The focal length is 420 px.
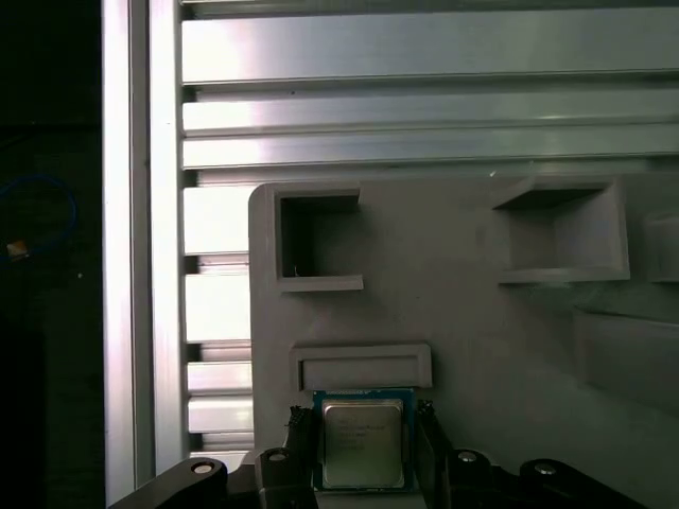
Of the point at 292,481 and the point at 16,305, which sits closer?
the point at 292,481

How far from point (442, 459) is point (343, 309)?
85 millimetres

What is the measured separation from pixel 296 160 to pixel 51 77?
47.78 inches

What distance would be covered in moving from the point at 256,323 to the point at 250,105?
0.332ft

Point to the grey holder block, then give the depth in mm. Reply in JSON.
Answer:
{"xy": [467, 286], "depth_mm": 184}

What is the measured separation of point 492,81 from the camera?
0.197m

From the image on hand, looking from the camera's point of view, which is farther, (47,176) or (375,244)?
(47,176)

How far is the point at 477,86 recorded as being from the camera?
0.646 ft

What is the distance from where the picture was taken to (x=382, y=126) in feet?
0.641

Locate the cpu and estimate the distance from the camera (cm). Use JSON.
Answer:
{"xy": [363, 444], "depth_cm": 14.6}

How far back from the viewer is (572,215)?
16.9 centimetres

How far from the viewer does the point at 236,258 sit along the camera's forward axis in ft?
0.635

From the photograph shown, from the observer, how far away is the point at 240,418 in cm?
18.9

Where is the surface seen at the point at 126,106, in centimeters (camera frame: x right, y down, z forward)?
(-9.9, -7.1, 19.4)

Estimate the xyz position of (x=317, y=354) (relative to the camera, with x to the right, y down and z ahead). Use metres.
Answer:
(-0.009, 0.039, 0.173)

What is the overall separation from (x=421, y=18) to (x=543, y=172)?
0.304 feet

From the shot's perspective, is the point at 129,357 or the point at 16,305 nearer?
the point at 129,357

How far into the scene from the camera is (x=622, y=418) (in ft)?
0.599

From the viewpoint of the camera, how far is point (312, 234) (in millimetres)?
184
